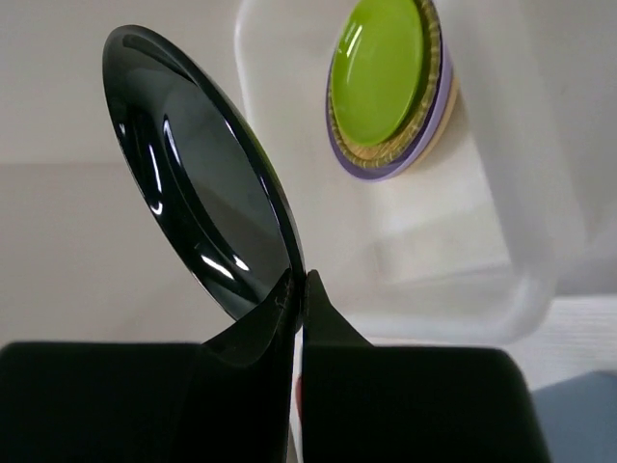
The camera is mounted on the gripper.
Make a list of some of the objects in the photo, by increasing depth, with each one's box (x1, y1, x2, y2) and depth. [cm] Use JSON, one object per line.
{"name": "blue-gray object", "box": [533, 373, 617, 463], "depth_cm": 28.0}
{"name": "purple plate", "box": [326, 44, 453, 181], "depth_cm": 33.2}
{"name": "white plastic bin", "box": [235, 0, 617, 343], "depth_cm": 34.9}
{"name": "yellow woven plate", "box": [331, 0, 442, 168], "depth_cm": 38.1}
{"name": "green plate", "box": [331, 0, 424, 146], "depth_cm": 38.1}

